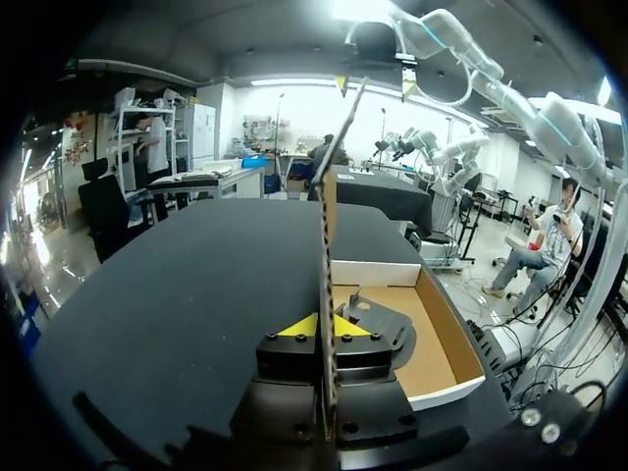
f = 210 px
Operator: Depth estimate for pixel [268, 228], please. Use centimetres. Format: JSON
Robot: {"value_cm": 48.2}
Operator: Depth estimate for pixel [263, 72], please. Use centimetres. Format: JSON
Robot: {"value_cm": 311.2}
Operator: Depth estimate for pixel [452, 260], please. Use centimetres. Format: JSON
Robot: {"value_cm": 168.8}
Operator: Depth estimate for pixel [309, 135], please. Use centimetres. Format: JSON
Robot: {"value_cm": 415.2}
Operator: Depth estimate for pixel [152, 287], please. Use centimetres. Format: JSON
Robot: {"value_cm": 24.4}
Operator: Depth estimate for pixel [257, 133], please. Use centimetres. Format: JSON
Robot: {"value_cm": 414.2}
